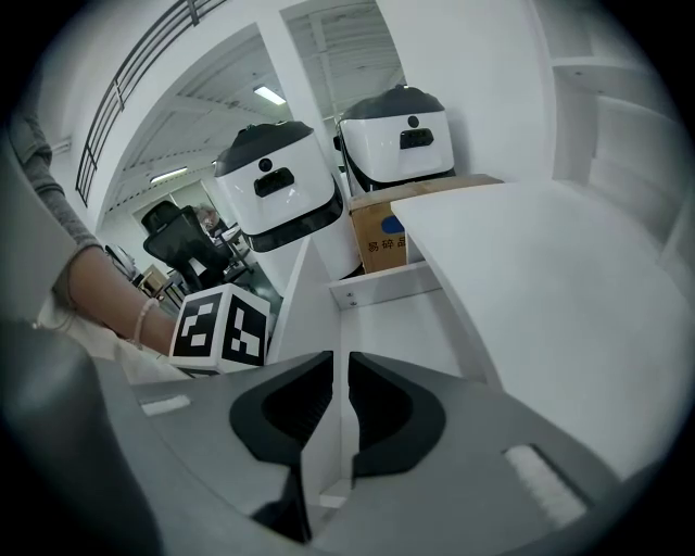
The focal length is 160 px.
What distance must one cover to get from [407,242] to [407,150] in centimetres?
60.5

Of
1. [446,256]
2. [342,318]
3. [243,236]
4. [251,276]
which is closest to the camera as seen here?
[446,256]

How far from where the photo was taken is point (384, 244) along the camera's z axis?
0.597 meters

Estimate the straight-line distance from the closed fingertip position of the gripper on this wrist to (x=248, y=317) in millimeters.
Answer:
83

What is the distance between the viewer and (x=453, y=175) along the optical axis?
686mm

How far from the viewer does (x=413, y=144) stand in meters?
0.583

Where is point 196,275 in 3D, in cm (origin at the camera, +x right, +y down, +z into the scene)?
(-128.8, 1.7, 113.7)

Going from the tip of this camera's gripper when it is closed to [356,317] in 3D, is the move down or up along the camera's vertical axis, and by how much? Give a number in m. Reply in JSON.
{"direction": "down", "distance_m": 0.045}

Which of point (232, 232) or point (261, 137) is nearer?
point (261, 137)

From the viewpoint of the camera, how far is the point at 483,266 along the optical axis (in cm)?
11.1

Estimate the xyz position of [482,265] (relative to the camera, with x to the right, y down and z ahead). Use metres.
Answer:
(0.115, -0.007, 0.112)

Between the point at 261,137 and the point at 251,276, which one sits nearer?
the point at 261,137

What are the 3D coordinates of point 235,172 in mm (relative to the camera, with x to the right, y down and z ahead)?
(-436, -405, 522)

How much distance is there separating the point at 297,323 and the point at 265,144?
2.267 ft

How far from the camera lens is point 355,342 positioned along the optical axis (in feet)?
1.024

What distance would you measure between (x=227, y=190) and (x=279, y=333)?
729mm

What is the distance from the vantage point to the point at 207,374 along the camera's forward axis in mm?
88

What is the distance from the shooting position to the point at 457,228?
0.513 feet

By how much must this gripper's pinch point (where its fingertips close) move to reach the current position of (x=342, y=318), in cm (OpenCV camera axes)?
(0.3, 5.0, 25.8)

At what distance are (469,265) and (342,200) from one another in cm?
78.7

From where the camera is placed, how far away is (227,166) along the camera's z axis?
0.505 metres

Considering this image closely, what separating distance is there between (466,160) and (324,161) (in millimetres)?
763

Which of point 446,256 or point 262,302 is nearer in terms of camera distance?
point 446,256

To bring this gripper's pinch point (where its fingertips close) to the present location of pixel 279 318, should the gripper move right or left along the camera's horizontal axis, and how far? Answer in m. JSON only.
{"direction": "left", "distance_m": 0.060}

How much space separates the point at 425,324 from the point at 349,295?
165 millimetres

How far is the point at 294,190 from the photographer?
64.1 centimetres

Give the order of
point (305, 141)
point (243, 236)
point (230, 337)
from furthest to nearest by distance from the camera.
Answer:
point (243, 236), point (305, 141), point (230, 337)
